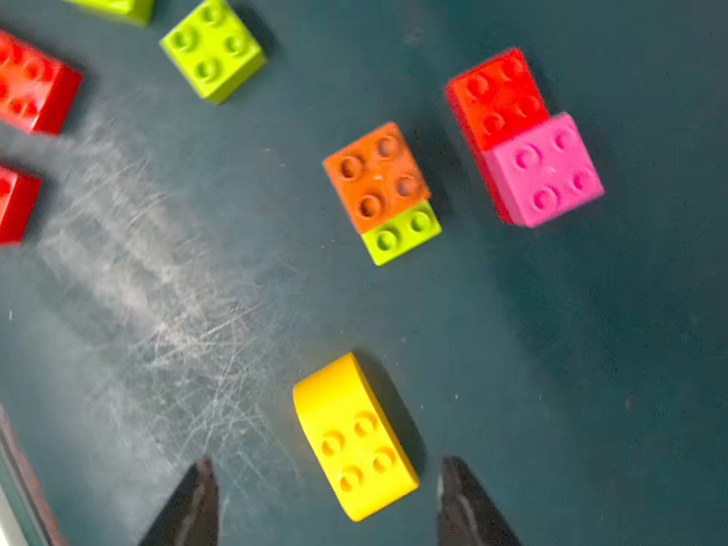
<question>I'm wondering whether the yellow brick seen at x=344, y=426 is less wide than 2 inches.
Options: Yes | No</question>
<answer>Yes</answer>
